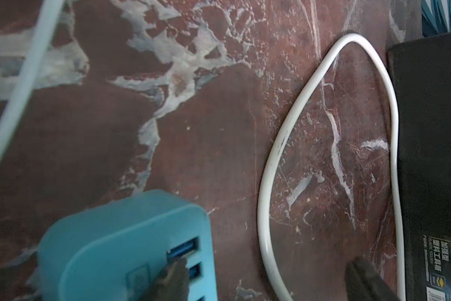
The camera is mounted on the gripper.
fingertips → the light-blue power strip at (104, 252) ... 51mm
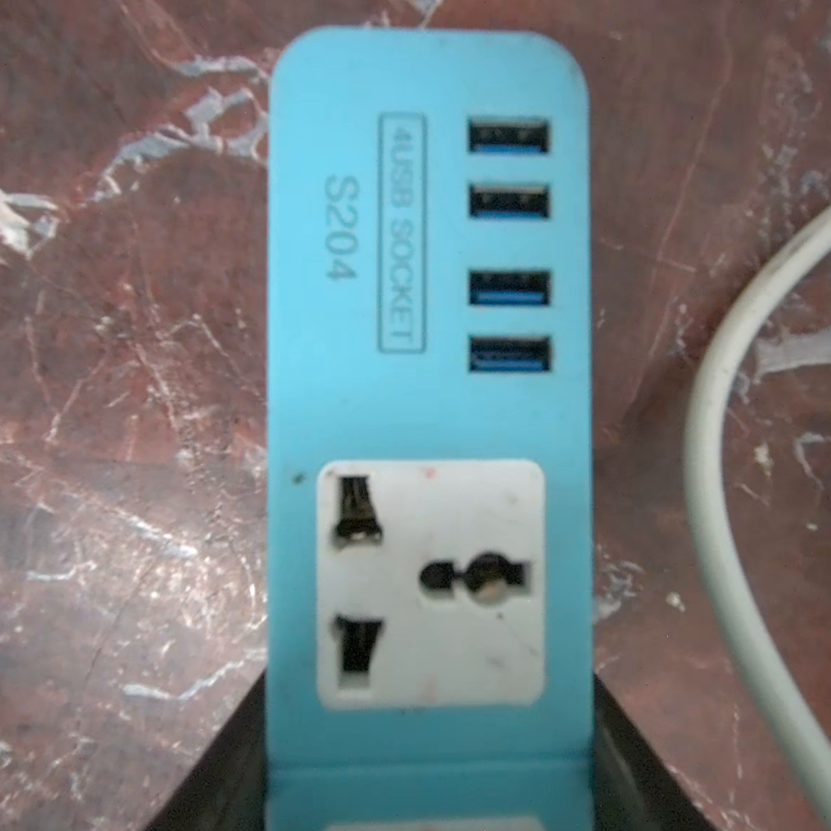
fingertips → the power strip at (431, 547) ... 41mm
